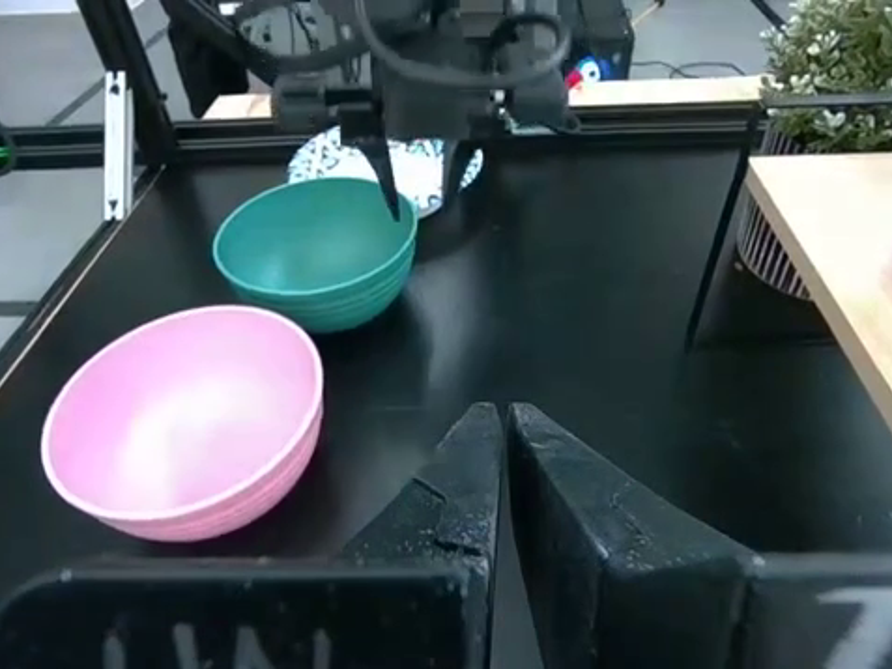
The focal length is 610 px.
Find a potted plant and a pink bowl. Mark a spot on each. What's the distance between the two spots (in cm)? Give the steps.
Potted plant: pixel (853, 45), depth ~ 38.9 cm
Pink bowl: pixel (180, 440), depth ~ 40.3 cm
Difference in the image plane ~ 50.6 cm
Depth difference = 40.3 - 38.9 = 1.4 cm
Total distance = sqrt(difference in the image plane**2 + depth difference**2) = sqrt(50.6**2 + 1.4**2) = 50.6 cm
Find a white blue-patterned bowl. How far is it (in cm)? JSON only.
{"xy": [324, 159], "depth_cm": 64.7}
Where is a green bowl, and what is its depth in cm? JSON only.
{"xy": [313, 243], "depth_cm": 54.4}
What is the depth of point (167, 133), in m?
0.727
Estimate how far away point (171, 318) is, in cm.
39.8
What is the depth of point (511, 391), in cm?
44.1
